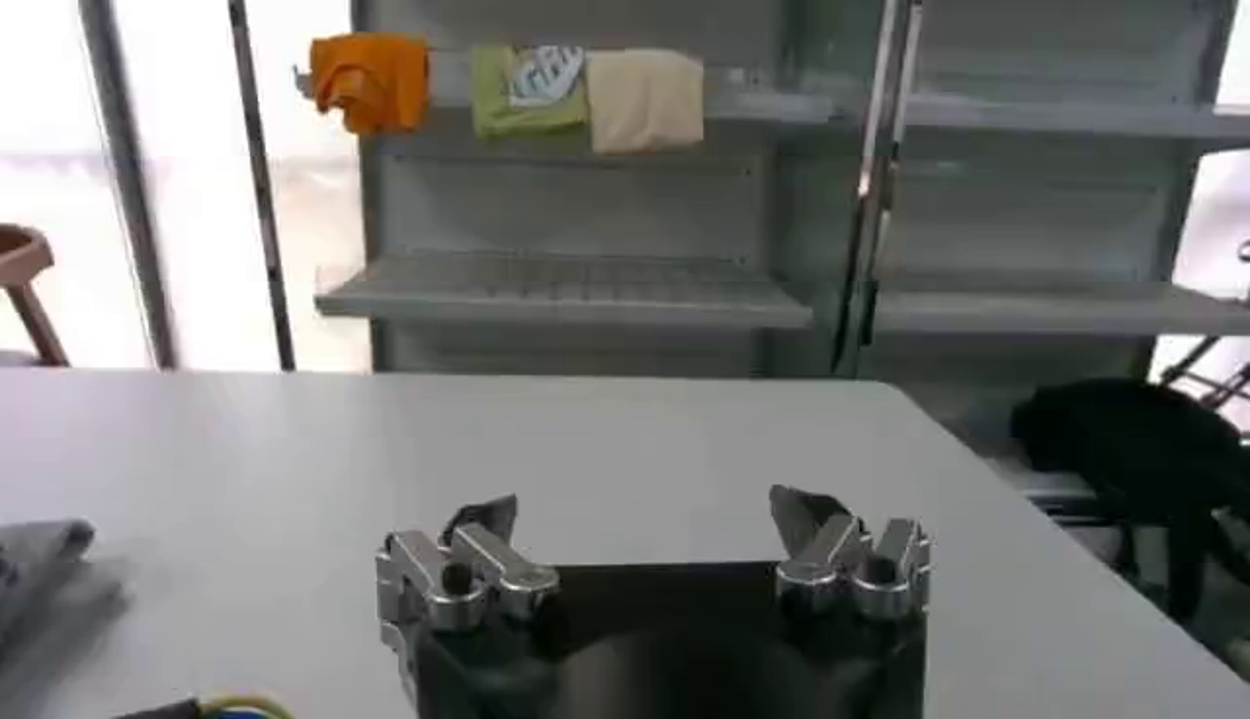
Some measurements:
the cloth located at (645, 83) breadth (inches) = 7.2
